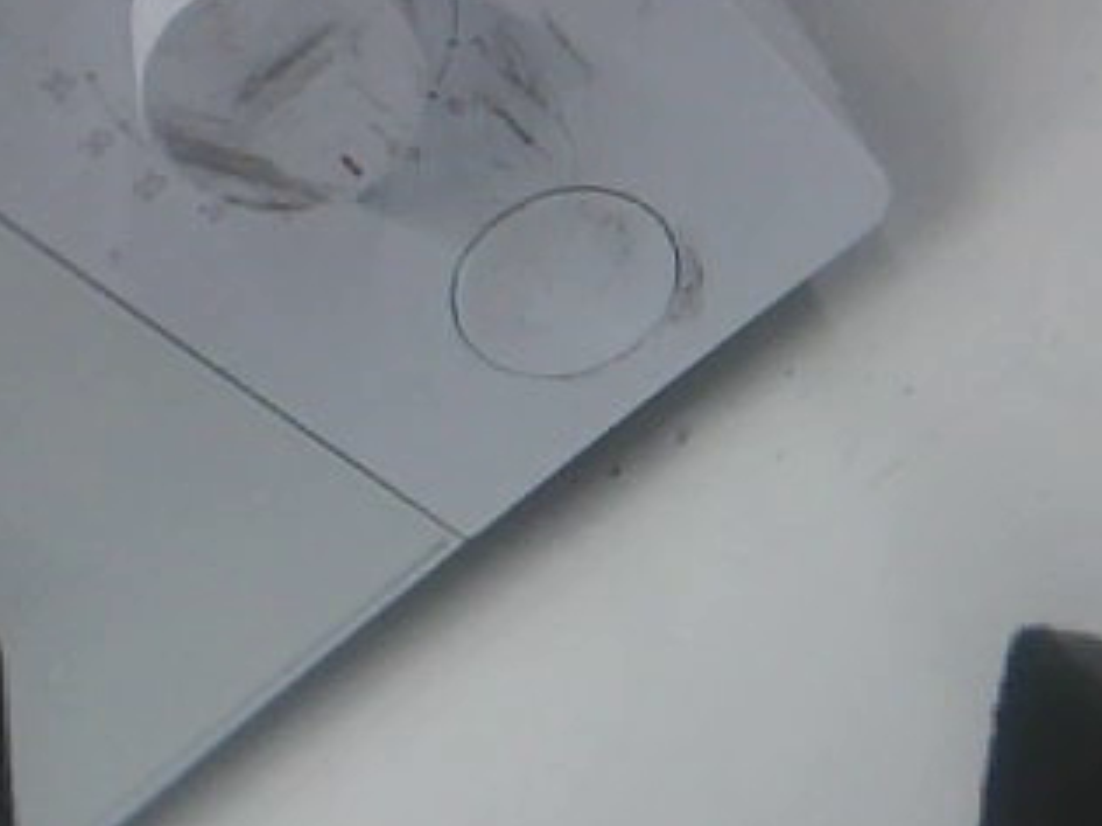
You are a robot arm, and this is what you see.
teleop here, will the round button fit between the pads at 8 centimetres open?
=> Yes.
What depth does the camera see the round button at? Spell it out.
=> Twenty-six centimetres.
